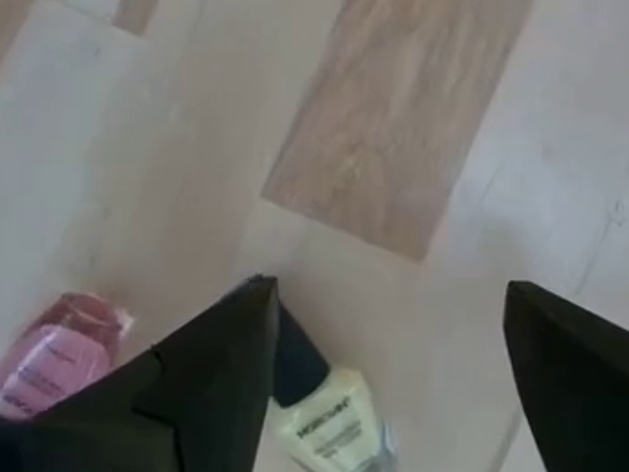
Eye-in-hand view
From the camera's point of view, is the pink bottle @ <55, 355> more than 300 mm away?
No.
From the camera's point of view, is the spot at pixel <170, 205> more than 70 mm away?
Yes.
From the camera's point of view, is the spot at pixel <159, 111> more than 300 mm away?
No.
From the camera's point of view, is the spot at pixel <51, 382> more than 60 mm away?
Yes.
